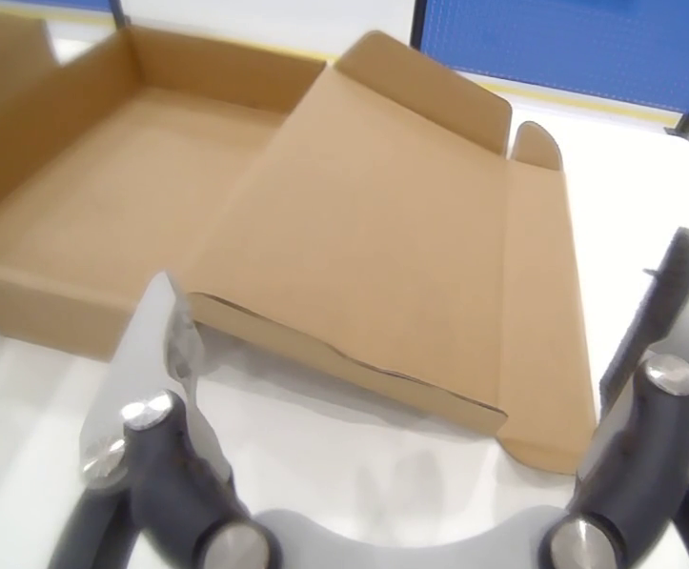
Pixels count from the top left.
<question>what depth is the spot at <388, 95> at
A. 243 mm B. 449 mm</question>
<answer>B.</answer>
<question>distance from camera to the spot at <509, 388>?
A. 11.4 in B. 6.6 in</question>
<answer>A.</answer>
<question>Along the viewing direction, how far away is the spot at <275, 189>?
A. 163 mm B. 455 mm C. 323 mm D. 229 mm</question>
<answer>C.</answer>
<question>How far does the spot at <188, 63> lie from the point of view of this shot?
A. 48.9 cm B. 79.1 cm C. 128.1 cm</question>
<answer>A.</answer>
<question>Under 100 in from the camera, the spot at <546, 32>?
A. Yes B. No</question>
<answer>A.</answer>
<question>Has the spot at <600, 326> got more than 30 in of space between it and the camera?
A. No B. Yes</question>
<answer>A.</answer>
